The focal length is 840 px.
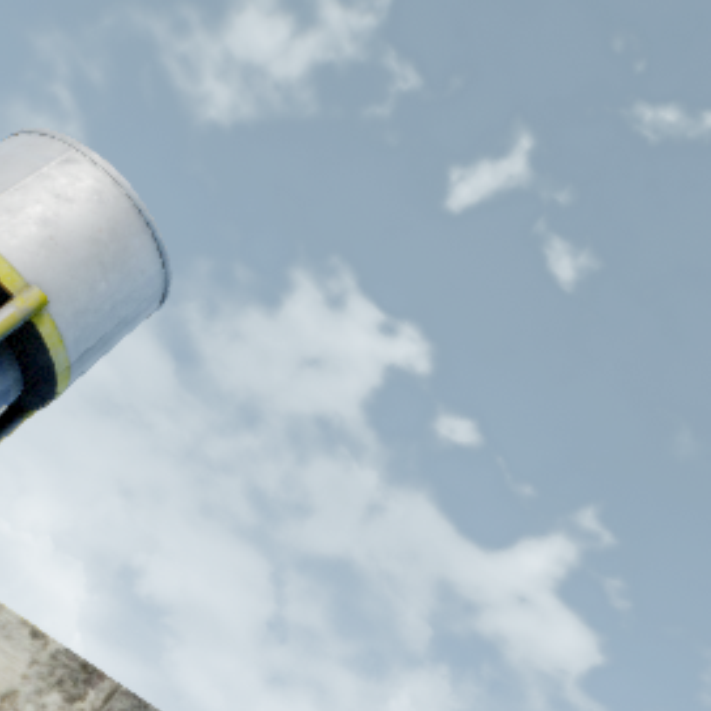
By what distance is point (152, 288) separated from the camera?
666 inches

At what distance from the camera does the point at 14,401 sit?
16.0m

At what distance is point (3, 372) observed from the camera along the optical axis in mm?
14638

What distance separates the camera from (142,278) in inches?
648

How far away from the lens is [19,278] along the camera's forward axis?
47.1 feet

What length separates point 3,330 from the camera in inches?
544

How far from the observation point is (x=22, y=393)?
15589 mm

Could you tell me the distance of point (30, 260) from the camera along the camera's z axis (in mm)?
14572
